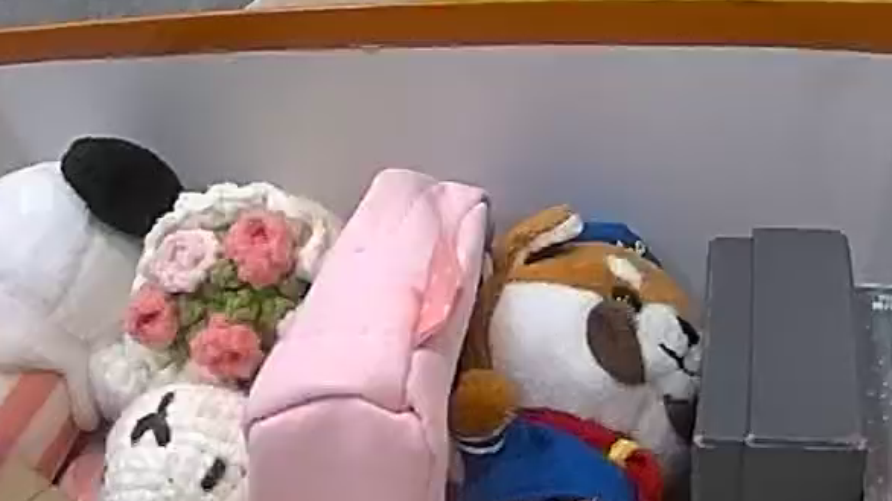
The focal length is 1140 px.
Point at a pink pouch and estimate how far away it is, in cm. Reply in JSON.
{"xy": [356, 387], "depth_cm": 21.2}
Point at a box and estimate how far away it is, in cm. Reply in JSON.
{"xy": [778, 456], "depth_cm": 21.5}
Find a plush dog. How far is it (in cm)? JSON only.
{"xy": [576, 393], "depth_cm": 25.8}
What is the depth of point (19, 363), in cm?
28.8
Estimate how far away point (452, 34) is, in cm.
30.1
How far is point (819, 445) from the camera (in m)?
0.212
